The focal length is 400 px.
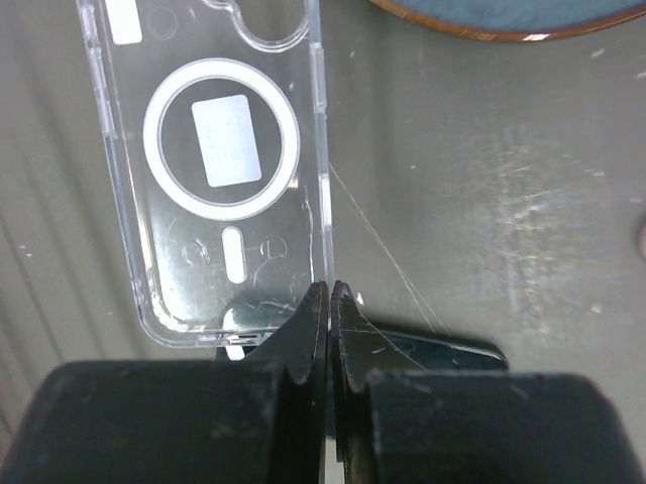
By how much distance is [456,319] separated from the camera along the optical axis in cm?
19.5

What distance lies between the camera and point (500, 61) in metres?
0.164

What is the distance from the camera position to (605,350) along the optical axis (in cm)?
19.1

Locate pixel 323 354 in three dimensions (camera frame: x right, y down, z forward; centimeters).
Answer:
(-0.1, 2.4, 8.5)

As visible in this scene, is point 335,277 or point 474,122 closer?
point 474,122

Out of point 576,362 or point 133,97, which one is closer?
point 133,97

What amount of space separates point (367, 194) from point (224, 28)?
9.2cm

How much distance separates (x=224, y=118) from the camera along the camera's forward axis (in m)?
0.173

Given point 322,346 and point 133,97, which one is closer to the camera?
point 322,346

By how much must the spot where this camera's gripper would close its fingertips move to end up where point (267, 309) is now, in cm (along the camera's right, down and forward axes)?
(-3.1, 1.4, 4.8)

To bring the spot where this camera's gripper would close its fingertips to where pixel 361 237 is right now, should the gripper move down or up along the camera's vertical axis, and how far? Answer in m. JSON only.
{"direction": "up", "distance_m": 0.022}

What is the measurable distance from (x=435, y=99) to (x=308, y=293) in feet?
0.340

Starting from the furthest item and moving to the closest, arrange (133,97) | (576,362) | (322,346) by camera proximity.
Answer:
1. (576,362)
2. (133,97)
3. (322,346)

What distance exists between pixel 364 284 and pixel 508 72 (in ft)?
0.373

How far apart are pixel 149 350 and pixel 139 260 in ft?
0.193

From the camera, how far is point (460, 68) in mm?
166

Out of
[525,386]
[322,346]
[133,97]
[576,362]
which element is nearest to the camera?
[525,386]

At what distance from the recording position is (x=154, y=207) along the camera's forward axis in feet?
0.594

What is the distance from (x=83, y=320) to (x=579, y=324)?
26.1 centimetres

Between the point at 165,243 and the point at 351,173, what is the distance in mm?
94

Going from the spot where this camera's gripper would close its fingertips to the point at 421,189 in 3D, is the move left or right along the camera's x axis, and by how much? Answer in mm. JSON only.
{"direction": "right", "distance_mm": 42}

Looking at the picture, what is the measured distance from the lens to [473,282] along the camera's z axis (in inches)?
7.45

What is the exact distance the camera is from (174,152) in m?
0.174

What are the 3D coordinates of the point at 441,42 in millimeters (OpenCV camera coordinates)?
(48, -84, 165)

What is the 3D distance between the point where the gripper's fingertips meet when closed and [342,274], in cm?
4.7

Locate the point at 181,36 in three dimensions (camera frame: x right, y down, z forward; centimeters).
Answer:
(-6.0, -8.4, 15.8)

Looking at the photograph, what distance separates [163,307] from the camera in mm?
196
